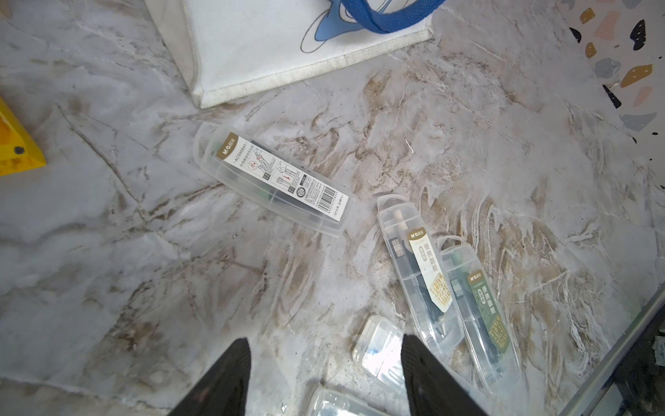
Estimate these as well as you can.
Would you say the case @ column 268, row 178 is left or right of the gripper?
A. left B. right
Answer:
A. left
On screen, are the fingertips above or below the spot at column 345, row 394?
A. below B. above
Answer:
B. above
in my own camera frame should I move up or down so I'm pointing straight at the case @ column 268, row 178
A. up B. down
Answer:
A. up
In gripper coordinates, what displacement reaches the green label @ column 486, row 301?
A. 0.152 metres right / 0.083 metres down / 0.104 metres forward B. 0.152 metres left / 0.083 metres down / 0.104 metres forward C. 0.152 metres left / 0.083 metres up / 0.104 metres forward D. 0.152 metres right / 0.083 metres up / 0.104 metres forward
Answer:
A. 0.152 metres right / 0.083 metres down / 0.104 metres forward
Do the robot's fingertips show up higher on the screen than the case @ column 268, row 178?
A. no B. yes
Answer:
A. no
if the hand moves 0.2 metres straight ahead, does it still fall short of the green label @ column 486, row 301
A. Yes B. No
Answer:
B. No
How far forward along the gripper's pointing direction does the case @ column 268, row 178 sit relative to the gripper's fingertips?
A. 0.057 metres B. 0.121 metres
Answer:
B. 0.121 metres
